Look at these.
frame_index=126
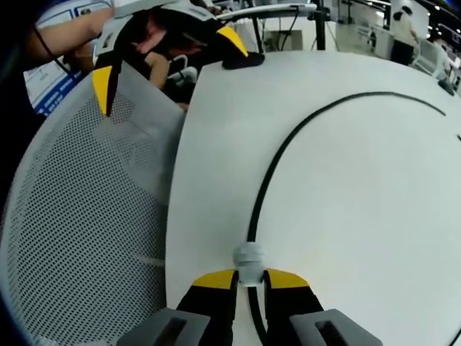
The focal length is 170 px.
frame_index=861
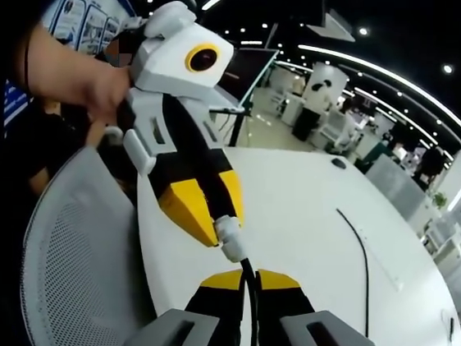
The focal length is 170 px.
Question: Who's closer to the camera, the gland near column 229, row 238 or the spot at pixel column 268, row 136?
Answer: The gland near column 229, row 238

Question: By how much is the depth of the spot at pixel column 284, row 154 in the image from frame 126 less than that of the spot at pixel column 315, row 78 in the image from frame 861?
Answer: 4254 millimetres

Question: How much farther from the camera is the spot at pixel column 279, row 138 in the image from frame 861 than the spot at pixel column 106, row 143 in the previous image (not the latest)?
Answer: 3011 millimetres

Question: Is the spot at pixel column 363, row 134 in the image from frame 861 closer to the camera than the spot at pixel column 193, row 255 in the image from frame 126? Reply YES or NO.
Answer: NO

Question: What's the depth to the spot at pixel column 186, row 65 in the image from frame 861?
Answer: Approx. 112 millimetres

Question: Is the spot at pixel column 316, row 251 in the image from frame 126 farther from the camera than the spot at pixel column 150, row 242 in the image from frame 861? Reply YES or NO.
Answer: NO

